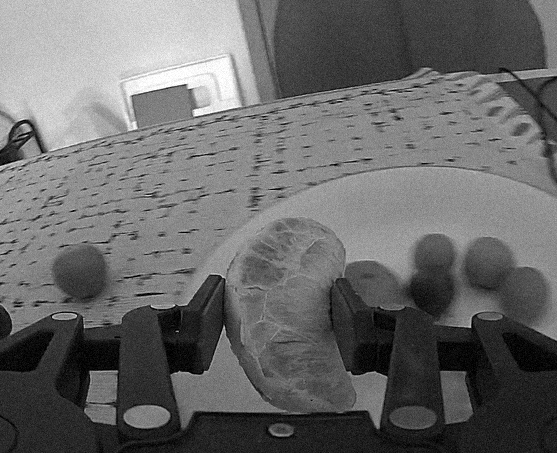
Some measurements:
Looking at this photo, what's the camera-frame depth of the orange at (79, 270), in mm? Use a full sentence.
Along the camera's viewing axis, the orange at (79, 270) is 268 millimetres out.
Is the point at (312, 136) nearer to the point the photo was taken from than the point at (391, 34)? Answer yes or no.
Yes.
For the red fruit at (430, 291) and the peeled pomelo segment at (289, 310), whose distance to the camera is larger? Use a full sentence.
Comparing how far the red fruit at (430, 291) and the peeled pomelo segment at (289, 310) are from the camera, the farther is the red fruit.
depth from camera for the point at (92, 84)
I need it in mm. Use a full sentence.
The estimated depth of the point at (92, 84) from the camera is 1679 millimetres.
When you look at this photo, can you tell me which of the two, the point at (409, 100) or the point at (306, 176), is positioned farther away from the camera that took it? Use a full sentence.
In terms of distance to the camera, between the point at (409, 100) and the point at (306, 176) the larger belongs to the point at (409, 100).
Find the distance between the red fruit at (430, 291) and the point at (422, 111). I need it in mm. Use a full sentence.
Measured point to point, the red fruit at (430, 291) and the point at (422, 111) are 250 millimetres apart.
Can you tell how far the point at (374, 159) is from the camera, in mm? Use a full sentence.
The range from the camera to the point at (374, 159) is 348 millimetres.
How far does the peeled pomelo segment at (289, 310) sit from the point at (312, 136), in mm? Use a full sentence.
A straight line from the point at (312, 136) to the peeled pomelo segment at (289, 310) would be 296 millimetres long.
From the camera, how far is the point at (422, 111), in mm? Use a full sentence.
The picture puts the point at (422, 111) at a depth of 397 millimetres.
